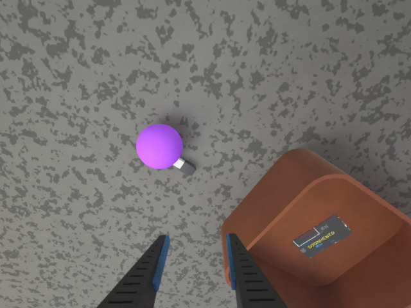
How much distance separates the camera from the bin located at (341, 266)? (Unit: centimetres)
approximately 34.0 cm
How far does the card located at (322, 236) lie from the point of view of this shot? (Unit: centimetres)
approximately 31.4 cm
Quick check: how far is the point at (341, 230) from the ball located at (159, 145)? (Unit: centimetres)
approximately 32.5 cm
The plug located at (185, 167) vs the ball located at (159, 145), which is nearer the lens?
the ball
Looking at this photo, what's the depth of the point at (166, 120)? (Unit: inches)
approximately 9.9 in
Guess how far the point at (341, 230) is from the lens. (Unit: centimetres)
approximately 30.9 cm
